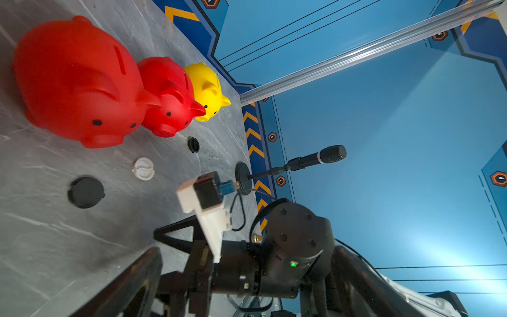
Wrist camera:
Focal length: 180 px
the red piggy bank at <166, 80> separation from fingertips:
25 cm
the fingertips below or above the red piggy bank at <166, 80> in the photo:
below
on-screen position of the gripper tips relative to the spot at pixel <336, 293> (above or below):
above
